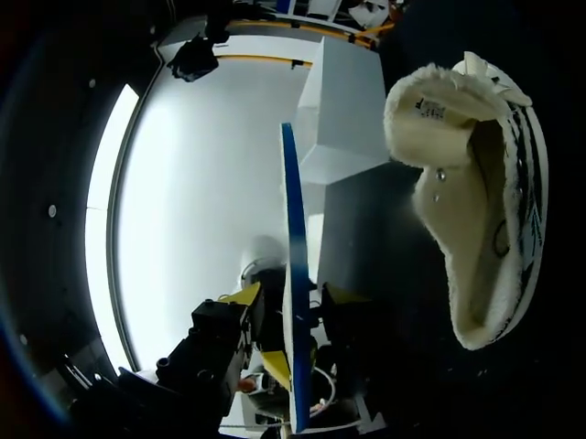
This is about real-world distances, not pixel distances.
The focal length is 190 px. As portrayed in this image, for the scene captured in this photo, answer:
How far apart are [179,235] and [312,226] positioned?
1.112 metres

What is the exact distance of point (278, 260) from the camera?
31.2cm

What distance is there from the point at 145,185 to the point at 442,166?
1.970m

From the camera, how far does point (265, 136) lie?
5.016 feet

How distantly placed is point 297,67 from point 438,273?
2089 millimetres

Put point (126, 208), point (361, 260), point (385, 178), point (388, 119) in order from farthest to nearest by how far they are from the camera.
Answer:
point (126, 208) > point (361, 260) > point (385, 178) > point (388, 119)

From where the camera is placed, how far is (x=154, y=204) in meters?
1.402

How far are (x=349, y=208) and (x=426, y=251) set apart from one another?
28.4 cm

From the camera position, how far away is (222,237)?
1.491m

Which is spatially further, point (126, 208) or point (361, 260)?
point (126, 208)

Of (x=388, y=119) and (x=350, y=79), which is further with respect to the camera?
(x=350, y=79)

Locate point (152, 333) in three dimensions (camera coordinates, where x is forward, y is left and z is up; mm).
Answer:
(1349, 1480, -1222)

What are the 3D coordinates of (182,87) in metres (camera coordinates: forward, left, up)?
(1.407, 1.133, 1.331)

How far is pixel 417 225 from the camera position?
0.766ft

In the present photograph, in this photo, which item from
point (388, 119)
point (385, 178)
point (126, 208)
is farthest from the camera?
point (126, 208)

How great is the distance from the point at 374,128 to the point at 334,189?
0.305m

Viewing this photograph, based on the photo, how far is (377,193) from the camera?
1.152ft

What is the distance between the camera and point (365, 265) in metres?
0.366

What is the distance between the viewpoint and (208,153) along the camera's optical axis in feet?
4.818

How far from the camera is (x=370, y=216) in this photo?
37.3 centimetres

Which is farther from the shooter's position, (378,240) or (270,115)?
(270,115)

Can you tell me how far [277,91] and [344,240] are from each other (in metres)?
1.643

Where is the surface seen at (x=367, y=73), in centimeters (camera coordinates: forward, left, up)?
(29.9, -15.5, 29.9)
